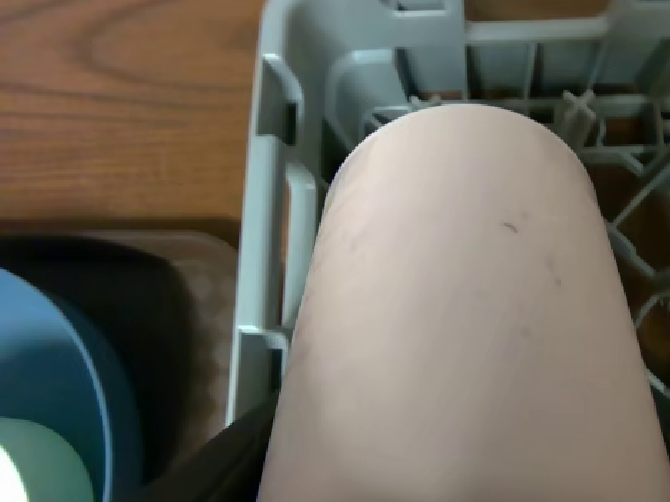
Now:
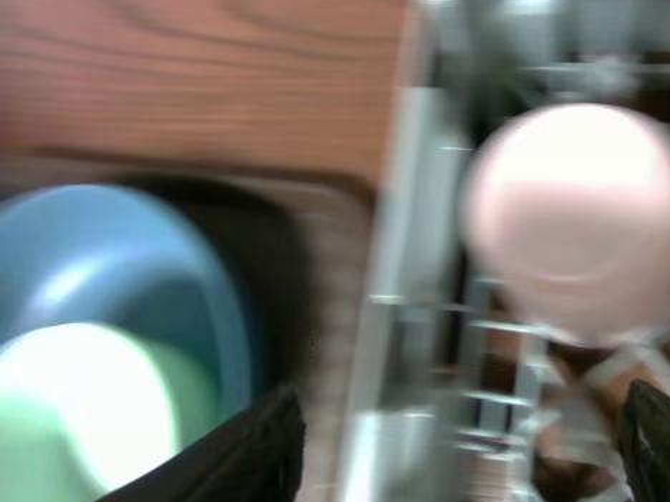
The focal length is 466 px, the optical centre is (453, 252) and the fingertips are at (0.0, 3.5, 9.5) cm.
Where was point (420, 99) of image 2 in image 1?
[263, 146]
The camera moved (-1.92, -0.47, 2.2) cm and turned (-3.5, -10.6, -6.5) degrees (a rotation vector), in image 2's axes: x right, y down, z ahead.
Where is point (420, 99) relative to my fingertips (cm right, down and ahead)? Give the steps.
Same point in image 1: (263, 146)
Lens distortion: small
With the camera's turn undone = (263, 146) rotated by (3.5, 10.6, 6.5) degrees = (369, 107)
Parallax in x = 369 - 420 = -51 px
Pixels from centre = 369 - 453 = -84 px
Depth = (focal length * move right - pixels from centre * move ahead) / parallax = (466 * (-1.92) - (-84) * 2.2) / (-51) = (-894.72 - (-184.8)) / (-51) = -709.92 / (-51) = 13.9 cm
Right of the camera = (x - centre x) * depth / focal length = (420 - 453) * 13.9 / 466 = -1.0 cm
Down from the camera = (y - centre y) * depth / focal length = (99 - 252) * 13.9 / 466 = -4.6 cm
Offset = (right, down, depth) - fingertips = (-1.0, -4.6, 13.9) - (0.0, 3.5, 9.5) = (-1.0, -8.1, 4.4) cm
If I closed now, would that point be between the fingertips? no
